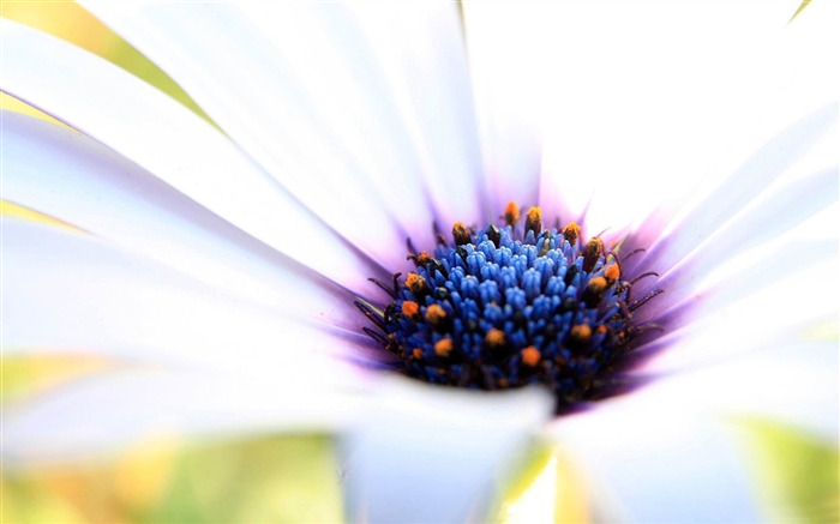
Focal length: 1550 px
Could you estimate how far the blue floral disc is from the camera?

71 mm.

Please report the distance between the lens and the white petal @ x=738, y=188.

72 mm.

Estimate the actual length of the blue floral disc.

13 mm.

